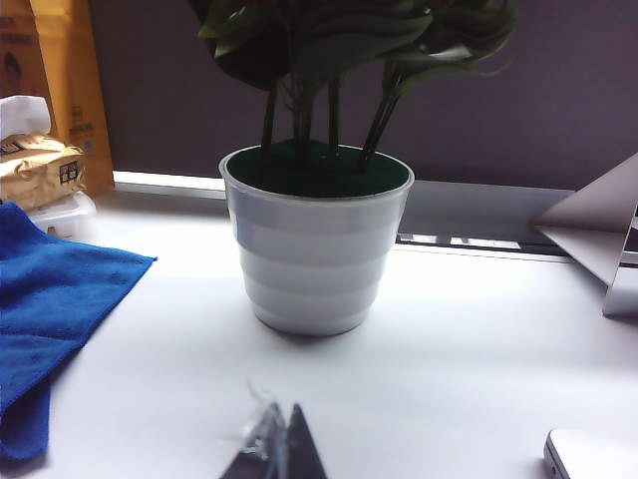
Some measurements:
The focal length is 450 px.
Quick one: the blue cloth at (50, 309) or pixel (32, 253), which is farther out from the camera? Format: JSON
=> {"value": "pixel (32, 253)"}
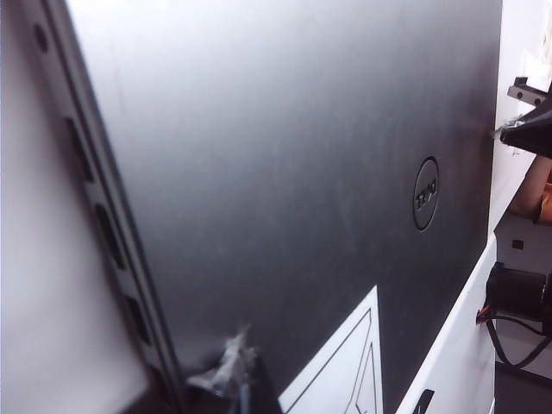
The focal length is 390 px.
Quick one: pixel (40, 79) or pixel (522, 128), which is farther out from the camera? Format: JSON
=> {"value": "pixel (522, 128)"}
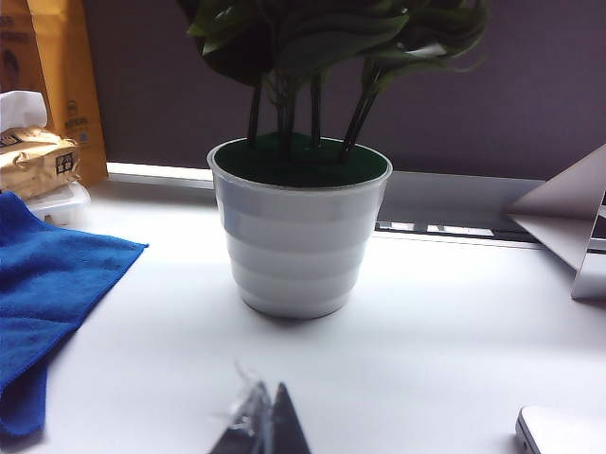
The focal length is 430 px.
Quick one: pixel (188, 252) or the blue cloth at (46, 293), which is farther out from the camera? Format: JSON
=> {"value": "pixel (188, 252)"}
